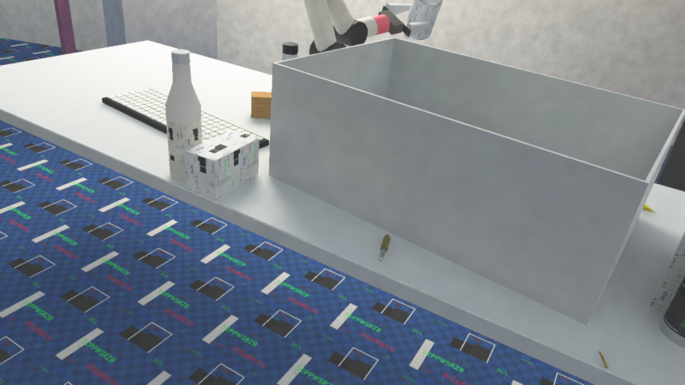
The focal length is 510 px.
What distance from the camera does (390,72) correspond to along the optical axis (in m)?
1.210

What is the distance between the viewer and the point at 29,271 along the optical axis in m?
1.617

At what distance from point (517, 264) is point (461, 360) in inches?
32.82

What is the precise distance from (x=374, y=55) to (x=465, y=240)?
1.749 ft

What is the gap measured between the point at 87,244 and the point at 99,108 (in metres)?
0.744

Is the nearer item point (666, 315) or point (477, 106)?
point (666, 315)

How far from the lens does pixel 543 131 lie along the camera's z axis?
1.039 meters

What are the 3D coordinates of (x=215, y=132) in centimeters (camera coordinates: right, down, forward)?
(-27.5, -13.0, 111.1)

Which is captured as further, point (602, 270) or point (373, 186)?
point (373, 186)

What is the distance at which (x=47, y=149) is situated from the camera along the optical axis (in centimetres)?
236.1

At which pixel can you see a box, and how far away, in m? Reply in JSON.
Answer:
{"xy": [222, 163], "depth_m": 0.876}

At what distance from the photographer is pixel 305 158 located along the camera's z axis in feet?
3.009

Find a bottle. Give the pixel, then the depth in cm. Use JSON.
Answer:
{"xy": [182, 115], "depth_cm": 87.4}

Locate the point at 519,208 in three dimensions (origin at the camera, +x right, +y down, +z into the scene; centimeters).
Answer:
(24.2, 2.1, 70.0)

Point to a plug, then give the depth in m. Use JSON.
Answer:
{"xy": [384, 247], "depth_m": 0.798}

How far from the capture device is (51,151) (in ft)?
7.694

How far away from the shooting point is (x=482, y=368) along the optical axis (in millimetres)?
1448

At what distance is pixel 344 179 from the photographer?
87.8cm

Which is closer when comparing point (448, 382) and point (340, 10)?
point (340, 10)

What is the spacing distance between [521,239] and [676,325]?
8.89 inches
